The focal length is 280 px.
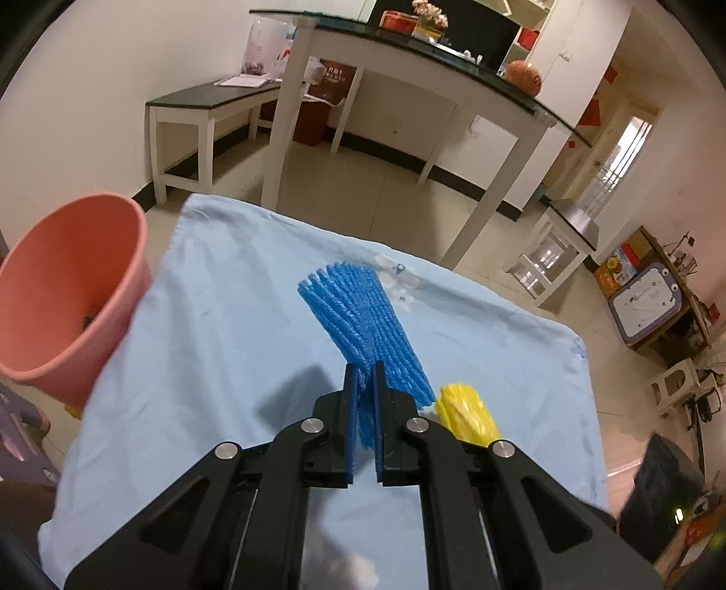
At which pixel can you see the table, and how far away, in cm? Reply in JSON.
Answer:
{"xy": [218, 318], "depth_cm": 19.6}

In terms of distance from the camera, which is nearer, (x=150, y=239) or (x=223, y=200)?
(x=223, y=200)

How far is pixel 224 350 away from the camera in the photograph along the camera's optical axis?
18.3 cm

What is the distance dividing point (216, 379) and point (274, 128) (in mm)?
674

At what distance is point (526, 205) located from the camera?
2.217 meters

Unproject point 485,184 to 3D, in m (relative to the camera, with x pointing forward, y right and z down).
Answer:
(1.728, 0.857, -0.810)

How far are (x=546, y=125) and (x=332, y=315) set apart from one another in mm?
647

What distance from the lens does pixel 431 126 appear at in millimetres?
1495

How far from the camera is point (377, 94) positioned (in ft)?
4.536

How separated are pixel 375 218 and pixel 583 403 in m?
1.138

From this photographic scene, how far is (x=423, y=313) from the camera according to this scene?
0.269 metres

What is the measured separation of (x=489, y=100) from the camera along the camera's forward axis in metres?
0.470

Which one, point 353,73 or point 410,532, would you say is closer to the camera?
point 410,532

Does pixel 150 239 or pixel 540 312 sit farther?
pixel 540 312

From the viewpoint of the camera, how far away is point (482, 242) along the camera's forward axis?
1.449 meters

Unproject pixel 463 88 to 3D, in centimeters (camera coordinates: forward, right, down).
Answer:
(46.5, 22.3, -47.2)

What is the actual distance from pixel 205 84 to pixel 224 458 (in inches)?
52.46

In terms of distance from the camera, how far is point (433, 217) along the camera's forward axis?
1438 millimetres

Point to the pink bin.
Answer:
(68, 291)
